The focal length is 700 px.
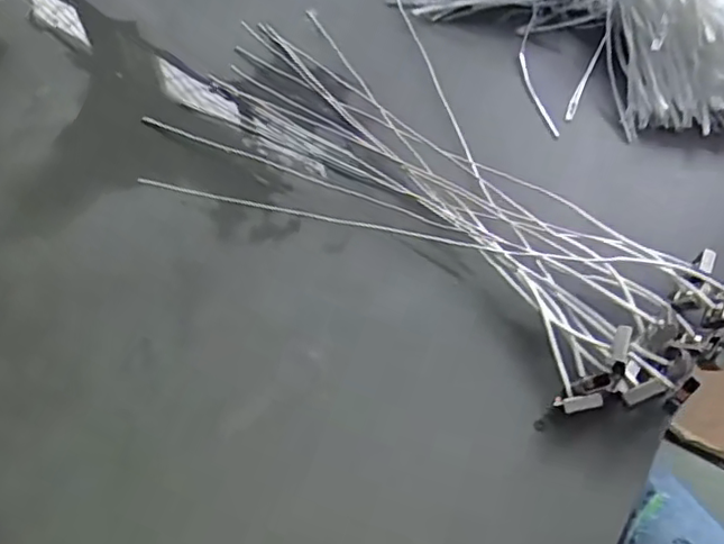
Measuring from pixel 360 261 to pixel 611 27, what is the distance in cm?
45.1

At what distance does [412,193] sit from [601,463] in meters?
0.292

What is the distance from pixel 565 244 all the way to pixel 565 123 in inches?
7.40

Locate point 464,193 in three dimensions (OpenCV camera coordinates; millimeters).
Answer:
(98, -75, 667)

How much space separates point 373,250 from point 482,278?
0.104 metres

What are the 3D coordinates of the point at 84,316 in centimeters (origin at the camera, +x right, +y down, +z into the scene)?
(-23.0, 3.7, 57.7)

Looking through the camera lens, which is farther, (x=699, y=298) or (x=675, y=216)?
(x=675, y=216)

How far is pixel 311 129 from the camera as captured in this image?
2.363 feet

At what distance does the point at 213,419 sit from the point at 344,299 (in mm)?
156

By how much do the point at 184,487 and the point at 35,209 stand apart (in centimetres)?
31.4

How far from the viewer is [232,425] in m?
0.559

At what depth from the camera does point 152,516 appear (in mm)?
533

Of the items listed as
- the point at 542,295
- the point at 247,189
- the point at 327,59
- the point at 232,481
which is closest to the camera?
the point at 232,481

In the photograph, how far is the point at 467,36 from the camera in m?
0.843

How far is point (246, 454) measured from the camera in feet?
1.824

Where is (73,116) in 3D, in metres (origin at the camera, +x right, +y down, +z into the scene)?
(-0.292, -0.157, 0.700)

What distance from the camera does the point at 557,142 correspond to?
29.89 inches

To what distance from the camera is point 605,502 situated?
21.93 inches

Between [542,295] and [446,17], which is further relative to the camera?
[446,17]

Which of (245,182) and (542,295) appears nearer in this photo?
(542,295)

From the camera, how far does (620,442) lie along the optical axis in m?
0.568

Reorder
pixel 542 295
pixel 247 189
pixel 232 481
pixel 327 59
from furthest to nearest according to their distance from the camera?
pixel 327 59 > pixel 247 189 > pixel 542 295 > pixel 232 481

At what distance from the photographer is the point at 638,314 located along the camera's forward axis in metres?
0.595
